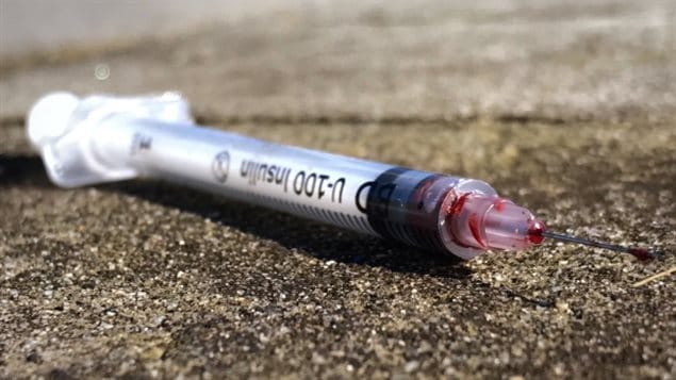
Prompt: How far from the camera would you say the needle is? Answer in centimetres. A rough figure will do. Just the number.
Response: 13

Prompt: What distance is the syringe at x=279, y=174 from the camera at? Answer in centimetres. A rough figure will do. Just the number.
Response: 16

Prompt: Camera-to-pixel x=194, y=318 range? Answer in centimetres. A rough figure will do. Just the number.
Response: 13

